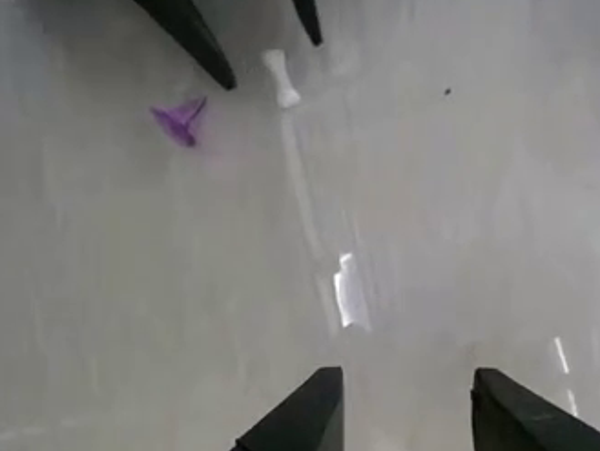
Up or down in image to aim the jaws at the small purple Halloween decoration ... up
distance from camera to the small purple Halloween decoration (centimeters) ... 25
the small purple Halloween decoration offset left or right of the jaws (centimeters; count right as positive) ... -9
